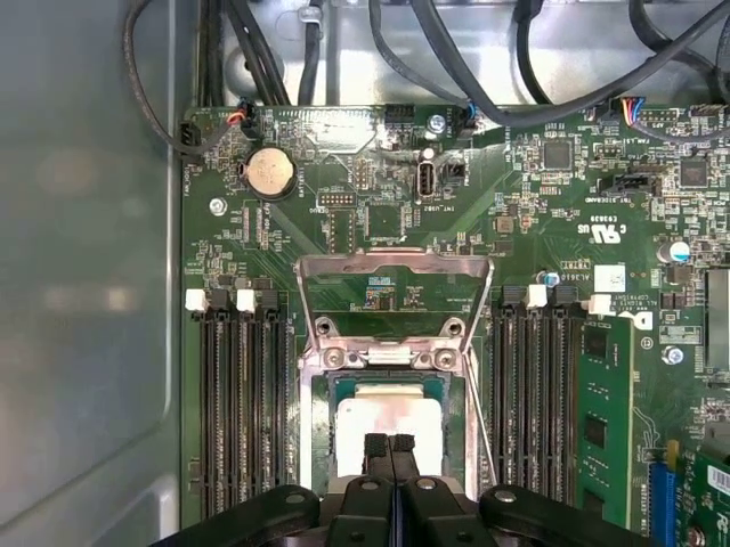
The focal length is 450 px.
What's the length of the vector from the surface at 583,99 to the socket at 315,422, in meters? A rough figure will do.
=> Around 0.17 meters
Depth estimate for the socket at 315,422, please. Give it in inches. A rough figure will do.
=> Around 8 inches
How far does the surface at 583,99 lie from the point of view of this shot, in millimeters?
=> Around 185 millimeters
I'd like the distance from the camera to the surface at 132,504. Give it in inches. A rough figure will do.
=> Around 6 inches
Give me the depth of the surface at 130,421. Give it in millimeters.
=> Around 161 millimeters
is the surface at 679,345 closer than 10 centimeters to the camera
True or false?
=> False
